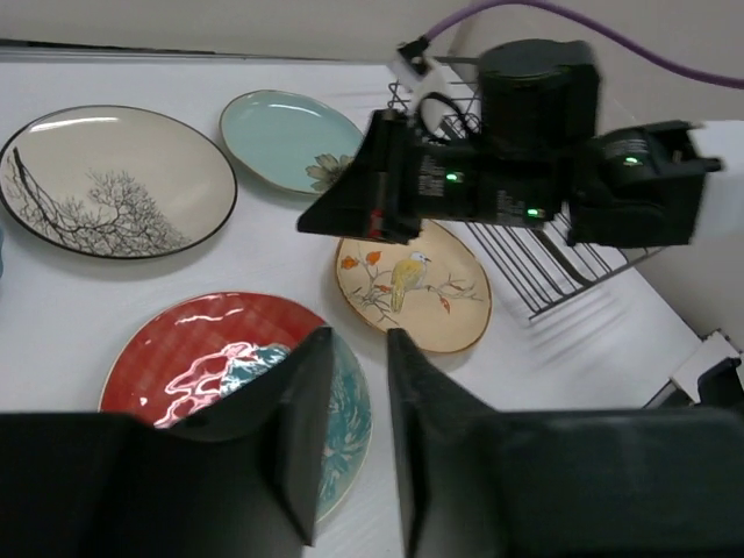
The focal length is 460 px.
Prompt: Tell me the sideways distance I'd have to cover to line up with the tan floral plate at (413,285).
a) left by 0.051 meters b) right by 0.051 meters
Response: b) right by 0.051 meters

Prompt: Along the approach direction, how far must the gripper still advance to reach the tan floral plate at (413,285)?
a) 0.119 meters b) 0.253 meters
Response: b) 0.253 meters

